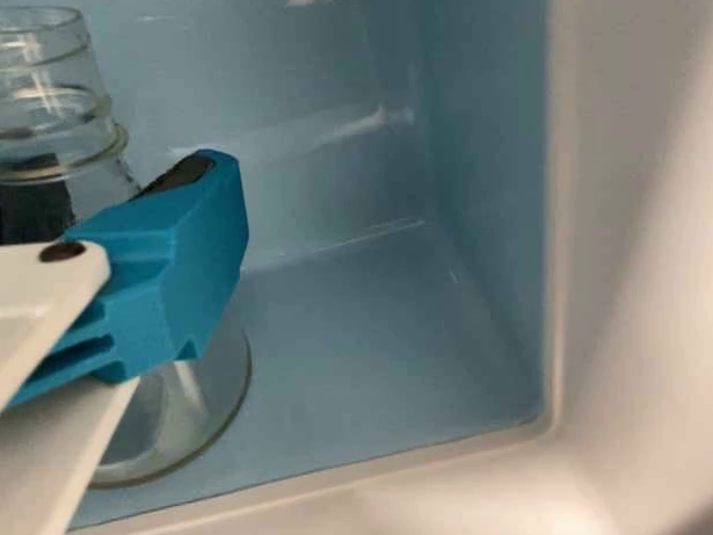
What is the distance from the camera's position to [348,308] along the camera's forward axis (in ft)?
0.662

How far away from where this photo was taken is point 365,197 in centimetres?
22.2

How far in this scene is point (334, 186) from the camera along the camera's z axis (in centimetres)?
21.9

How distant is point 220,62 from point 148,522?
0.167 meters

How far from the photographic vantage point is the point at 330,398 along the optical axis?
0.575 feet

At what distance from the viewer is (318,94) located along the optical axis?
0.208 metres

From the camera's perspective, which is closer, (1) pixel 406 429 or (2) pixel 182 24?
(1) pixel 406 429

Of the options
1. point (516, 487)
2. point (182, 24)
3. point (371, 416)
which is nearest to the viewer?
point (516, 487)

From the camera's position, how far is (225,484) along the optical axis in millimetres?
160

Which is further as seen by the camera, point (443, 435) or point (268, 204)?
point (268, 204)

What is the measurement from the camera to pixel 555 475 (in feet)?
0.472

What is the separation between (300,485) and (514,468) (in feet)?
0.211

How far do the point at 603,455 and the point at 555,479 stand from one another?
0.093 feet

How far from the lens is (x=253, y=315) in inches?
8.16

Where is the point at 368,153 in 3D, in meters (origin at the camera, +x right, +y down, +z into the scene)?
(0.005, -0.048, 0.214)

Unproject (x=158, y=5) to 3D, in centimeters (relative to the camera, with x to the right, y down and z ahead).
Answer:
(-7.5, -9.9, 19.1)

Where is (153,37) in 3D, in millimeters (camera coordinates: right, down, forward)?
(-79, -89, 196)

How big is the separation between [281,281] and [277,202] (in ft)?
0.114

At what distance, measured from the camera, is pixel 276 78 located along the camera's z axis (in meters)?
0.205

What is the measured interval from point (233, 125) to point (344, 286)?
8.2 cm

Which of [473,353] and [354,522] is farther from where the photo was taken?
[473,353]

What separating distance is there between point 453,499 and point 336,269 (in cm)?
10.3

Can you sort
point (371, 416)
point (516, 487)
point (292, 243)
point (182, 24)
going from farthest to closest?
point (292, 243), point (182, 24), point (371, 416), point (516, 487)
